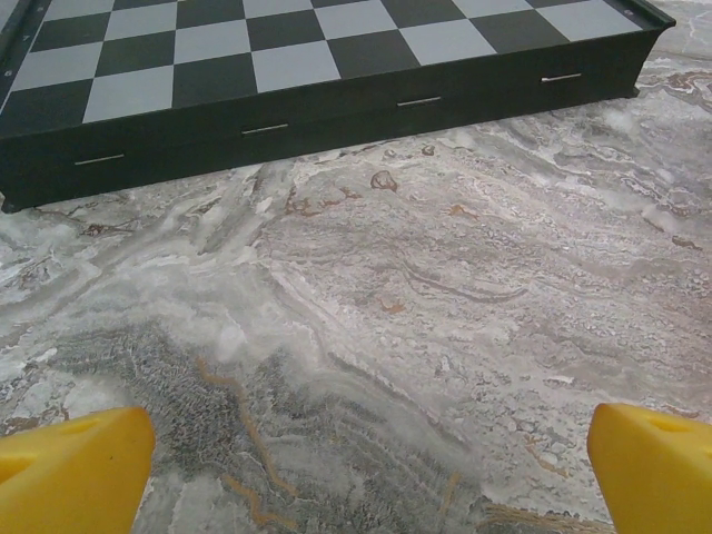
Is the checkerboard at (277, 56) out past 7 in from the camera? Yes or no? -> Yes.
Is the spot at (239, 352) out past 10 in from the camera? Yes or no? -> No.
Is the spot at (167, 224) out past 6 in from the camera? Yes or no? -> Yes.
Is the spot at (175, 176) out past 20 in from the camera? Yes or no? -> No.
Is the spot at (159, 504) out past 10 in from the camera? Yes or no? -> No.
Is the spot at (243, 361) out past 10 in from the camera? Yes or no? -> No.
